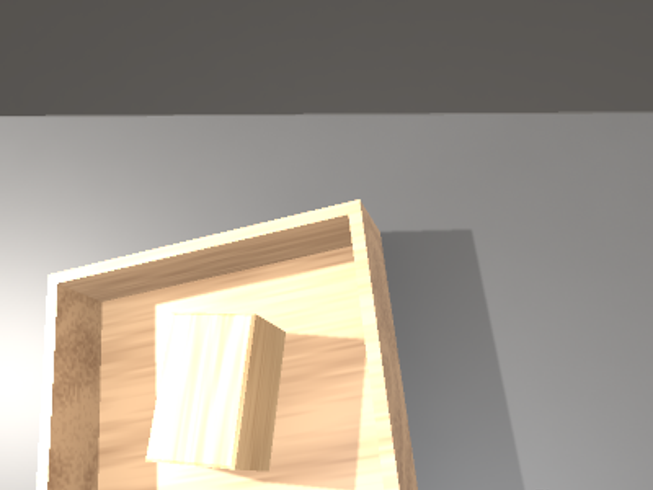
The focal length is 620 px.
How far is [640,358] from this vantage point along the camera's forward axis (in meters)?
0.183

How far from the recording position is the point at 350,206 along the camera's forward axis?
0.660 ft

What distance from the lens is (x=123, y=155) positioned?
27.8cm

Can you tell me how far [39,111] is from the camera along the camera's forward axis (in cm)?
166.1

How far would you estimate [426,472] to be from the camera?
7.51 inches

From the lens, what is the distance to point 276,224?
20.8 cm

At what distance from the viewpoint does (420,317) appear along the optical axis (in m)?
0.209

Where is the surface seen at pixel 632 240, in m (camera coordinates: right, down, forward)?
(0.099, -0.001, 0.196)

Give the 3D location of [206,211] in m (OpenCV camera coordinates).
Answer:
(-0.048, -0.013, 0.253)

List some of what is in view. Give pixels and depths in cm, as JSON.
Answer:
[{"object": "block", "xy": [217, 392], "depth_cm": 19.0}, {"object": "tray", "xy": [312, 410], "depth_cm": 20.7}]

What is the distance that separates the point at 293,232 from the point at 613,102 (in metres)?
1.146

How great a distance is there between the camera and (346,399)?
0.670ft
